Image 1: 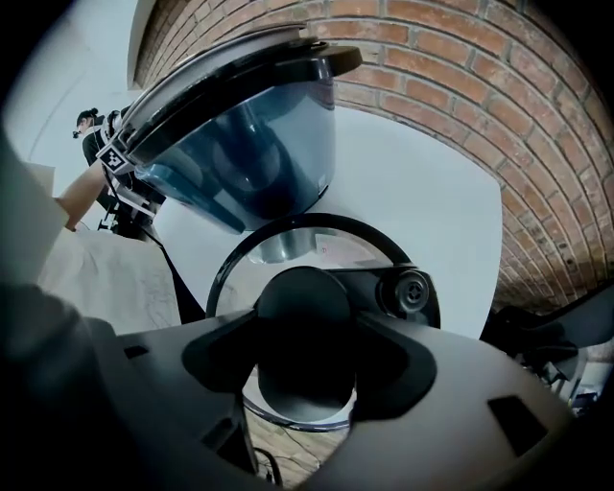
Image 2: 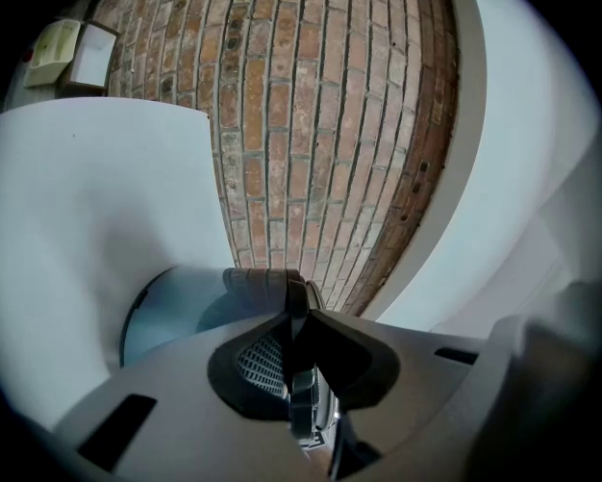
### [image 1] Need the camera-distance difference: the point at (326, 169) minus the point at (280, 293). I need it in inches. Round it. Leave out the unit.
4

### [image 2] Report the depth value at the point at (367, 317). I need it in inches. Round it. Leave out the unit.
30

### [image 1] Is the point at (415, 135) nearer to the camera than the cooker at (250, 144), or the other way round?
cooker at (250, 144)

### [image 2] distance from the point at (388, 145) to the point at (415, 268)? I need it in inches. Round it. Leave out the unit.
17

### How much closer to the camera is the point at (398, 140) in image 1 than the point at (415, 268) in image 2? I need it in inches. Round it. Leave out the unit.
8

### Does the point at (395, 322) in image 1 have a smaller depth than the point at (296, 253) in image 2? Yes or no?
yes

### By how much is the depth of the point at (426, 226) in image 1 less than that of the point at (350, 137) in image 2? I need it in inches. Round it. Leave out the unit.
5

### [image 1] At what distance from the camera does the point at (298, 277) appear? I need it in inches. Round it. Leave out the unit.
4

